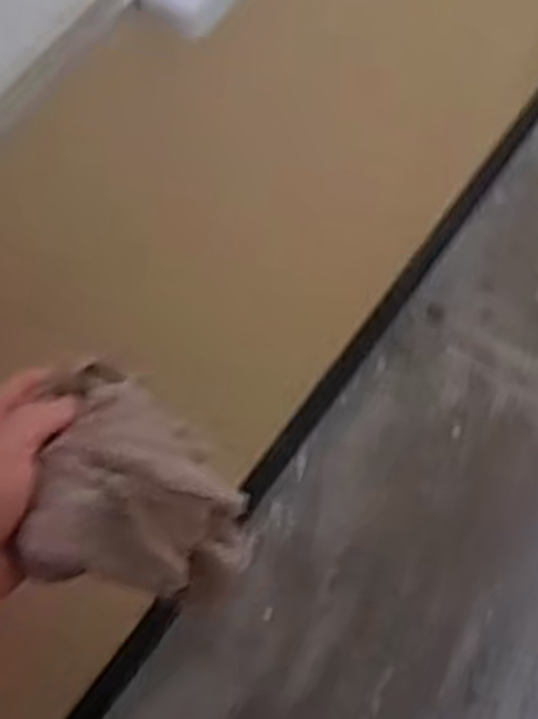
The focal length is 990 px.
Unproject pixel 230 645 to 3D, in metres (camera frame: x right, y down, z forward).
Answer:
(-0.054, 0.400, 1.367)

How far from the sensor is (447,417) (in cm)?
152.3

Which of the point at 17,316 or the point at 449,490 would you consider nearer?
the point at 17,316

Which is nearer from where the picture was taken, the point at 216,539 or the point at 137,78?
the point at 216,539

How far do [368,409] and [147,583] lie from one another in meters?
1.05

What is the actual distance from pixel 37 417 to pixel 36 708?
808 mm

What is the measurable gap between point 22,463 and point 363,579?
979 millimetres

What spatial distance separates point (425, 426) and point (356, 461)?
12.1 cm

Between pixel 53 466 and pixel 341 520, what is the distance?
99.4 centimetres

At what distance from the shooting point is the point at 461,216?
166.4 cm

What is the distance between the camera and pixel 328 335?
144.3cm

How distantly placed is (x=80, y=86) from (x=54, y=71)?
7.19 inches

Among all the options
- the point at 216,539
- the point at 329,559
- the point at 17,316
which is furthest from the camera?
the point at 329,559

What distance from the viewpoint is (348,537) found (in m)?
1.43

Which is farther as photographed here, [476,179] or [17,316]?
[476,179]

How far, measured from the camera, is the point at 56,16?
70.5 cm

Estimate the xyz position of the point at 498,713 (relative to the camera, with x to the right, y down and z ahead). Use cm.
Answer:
(30.9, 47.6, 130.3)

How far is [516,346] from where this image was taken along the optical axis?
5.164 feet

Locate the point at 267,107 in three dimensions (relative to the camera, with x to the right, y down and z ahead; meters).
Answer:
(-0.001, -0.269, 1.091)

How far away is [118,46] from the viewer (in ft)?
2.88

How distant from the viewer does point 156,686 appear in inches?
52.62

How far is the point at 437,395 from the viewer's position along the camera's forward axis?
5.042ft

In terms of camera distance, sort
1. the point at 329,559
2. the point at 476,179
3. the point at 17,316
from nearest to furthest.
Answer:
the point at 17,316
the point at 329,559
the point at 476,179
